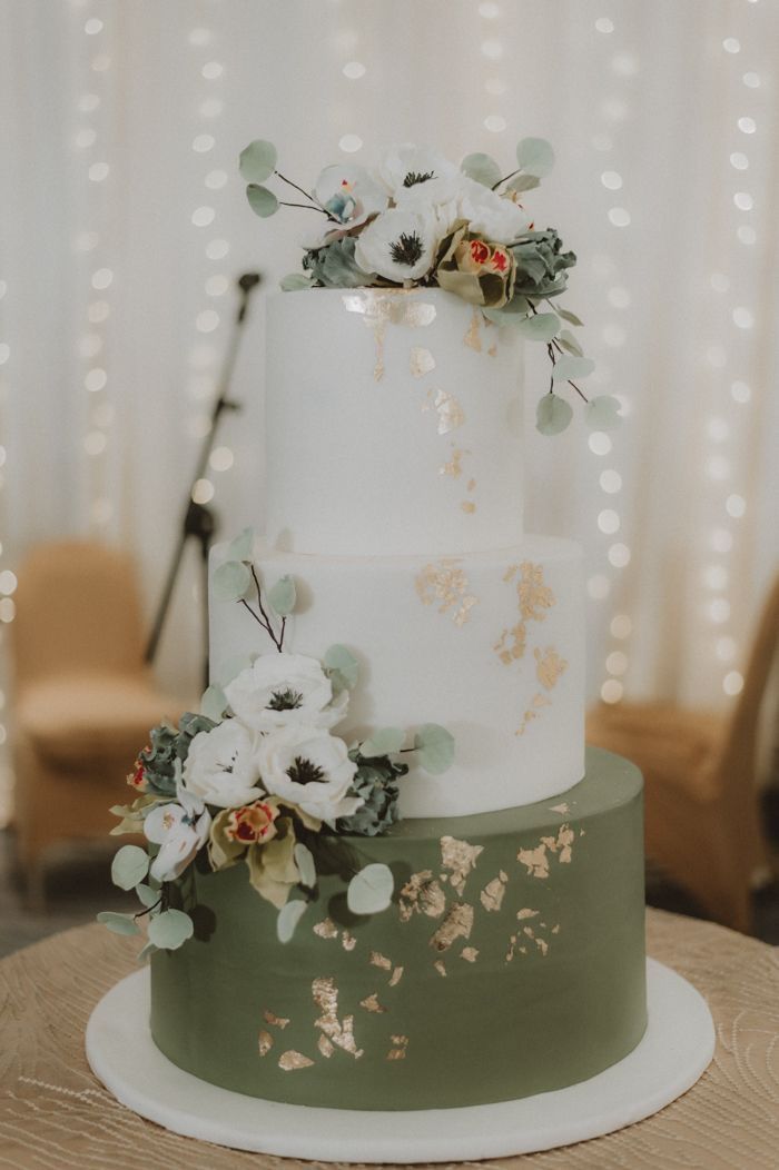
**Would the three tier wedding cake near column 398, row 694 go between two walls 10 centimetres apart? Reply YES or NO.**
NO.

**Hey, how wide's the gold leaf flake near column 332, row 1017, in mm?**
The gold leaf flake near column 332, row 1017 is approximately 23 millimetres in width.

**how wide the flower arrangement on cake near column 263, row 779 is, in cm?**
The breadth of the flower arrangement on cake near column 263, row 779 is about 19.7 centimetres.

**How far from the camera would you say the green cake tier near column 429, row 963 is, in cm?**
Seen from the camera, the green cake tier near column 429, row 963 lies at a depth of 111.4 centimetres.

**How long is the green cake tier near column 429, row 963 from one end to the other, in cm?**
Measured along its longest side, the green cake tier near column 429, row 963 is about 29.8 centimetres.

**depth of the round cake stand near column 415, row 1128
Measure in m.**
The round cake stand near column 415, row 1128 is at a depth of 1.090 metres.

